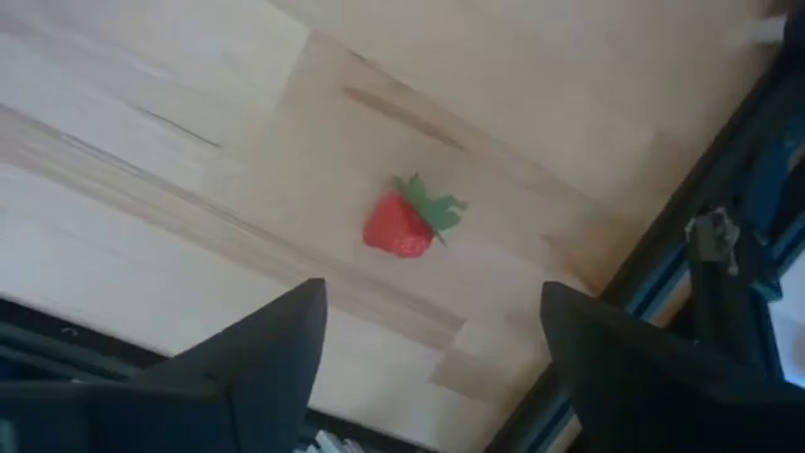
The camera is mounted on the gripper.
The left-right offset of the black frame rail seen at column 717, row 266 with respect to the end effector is 13cm right.
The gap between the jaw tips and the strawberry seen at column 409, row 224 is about 8cm.
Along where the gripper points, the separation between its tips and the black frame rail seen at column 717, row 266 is 7cm.
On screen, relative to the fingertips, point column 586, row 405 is lower.
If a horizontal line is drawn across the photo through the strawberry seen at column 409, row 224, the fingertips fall below it.
